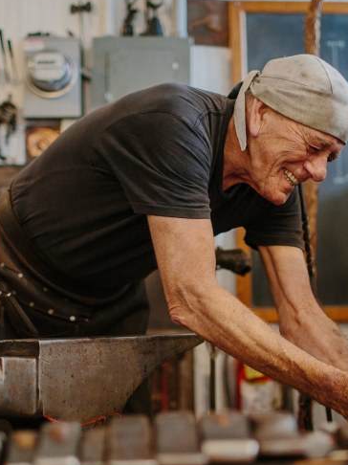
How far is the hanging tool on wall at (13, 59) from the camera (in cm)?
334.0
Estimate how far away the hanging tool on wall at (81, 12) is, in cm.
333.8
